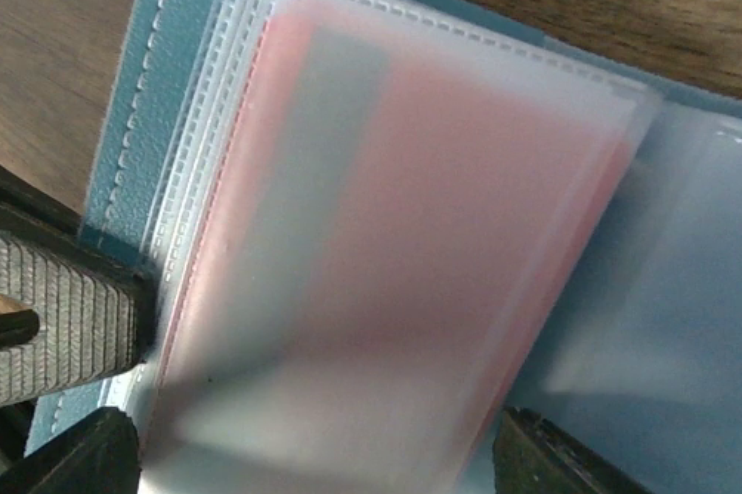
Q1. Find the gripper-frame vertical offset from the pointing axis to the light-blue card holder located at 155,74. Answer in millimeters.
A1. Shift 57 mm up.

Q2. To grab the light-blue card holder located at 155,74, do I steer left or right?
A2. The answer is left.

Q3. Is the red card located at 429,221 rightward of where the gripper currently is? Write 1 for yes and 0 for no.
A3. 1

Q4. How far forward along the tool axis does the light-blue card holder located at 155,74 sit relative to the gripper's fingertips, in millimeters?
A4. 15 mm or so.

